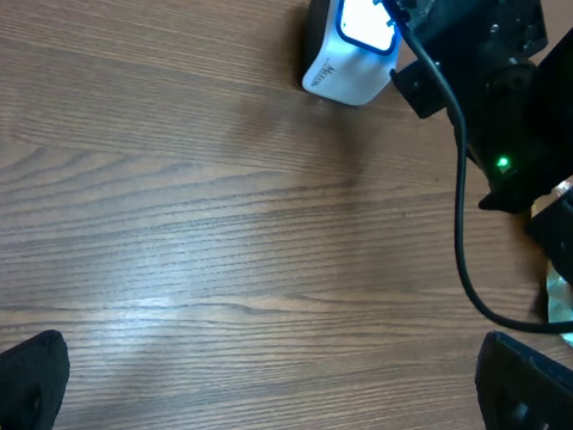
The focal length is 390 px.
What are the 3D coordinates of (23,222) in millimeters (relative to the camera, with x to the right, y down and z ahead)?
(-190, 6, 269)

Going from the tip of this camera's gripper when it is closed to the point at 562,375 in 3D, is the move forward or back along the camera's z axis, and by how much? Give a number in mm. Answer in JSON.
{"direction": "back", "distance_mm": 23}

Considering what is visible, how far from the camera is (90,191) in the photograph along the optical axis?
0.296 metres

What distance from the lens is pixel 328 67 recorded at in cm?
38.7

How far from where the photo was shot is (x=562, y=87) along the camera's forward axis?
8.43 inches

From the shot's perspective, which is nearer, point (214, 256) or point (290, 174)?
point (214, 256)

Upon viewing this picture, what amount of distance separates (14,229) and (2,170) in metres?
0.046

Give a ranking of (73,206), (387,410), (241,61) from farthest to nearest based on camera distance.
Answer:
(241,61), (387,410), (73,206)

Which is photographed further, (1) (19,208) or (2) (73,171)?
(2) (73,171)

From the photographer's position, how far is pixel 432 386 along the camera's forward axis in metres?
0.400

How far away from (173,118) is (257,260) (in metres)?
0.148

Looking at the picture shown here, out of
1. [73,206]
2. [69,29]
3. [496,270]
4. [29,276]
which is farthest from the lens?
[496,270]

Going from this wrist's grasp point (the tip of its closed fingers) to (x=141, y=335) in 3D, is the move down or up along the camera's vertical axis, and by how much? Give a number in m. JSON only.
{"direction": "down", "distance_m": 0.057}

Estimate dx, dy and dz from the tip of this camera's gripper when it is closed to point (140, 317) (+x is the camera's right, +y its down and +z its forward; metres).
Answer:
(-0.106, 0.044, 0.195)

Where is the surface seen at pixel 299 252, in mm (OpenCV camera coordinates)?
(11, 36, 368)

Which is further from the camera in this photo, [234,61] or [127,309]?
[234,61]

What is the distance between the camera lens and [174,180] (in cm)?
33.0

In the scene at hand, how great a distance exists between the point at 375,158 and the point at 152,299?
11.19 inches

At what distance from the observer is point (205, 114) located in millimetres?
361

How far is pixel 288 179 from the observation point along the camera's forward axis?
0.384 m

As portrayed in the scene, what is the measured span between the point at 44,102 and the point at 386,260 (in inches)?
13.68

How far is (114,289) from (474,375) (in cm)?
26.2

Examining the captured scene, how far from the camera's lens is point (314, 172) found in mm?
400

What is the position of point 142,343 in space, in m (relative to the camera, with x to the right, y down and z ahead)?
(-0.109, 0.097, 0.286)

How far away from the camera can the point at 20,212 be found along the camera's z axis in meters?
0.270

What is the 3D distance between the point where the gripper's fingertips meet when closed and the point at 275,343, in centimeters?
25.2

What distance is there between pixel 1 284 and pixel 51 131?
12.0cm
